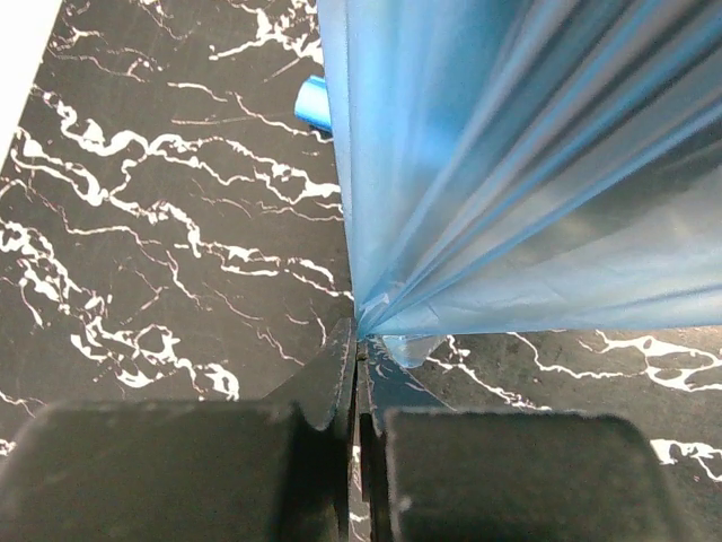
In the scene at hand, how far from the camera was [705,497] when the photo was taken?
0.243 metres

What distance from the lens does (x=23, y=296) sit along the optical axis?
35.9 cm

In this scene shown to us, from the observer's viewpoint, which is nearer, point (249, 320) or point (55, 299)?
point (249, 320)

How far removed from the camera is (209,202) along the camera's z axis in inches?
12.76

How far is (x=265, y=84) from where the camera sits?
1.046ft

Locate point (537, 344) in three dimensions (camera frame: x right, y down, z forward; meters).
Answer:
(0.107, 0.043, 0.267)

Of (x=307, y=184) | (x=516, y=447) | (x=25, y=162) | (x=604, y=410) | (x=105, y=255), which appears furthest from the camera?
(x=25, y=162)

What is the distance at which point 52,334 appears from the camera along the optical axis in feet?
1.150

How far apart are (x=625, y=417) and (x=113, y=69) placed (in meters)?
0.444

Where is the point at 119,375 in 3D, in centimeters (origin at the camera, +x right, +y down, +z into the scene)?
(-18.7, 7.7, 33.4)

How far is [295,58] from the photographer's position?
1.032 feet

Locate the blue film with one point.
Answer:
(508,169)

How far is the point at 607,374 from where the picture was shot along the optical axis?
258 mm

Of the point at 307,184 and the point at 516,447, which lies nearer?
the point at 516,447

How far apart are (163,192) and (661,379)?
357 millimetres

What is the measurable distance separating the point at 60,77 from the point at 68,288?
0.579 ft

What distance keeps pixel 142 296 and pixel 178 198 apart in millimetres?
80

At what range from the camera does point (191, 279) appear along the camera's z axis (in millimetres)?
324
